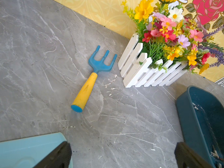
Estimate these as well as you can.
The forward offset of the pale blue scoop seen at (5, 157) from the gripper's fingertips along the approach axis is 0.037 m.
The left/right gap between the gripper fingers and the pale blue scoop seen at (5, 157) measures 0.170 m to the left.
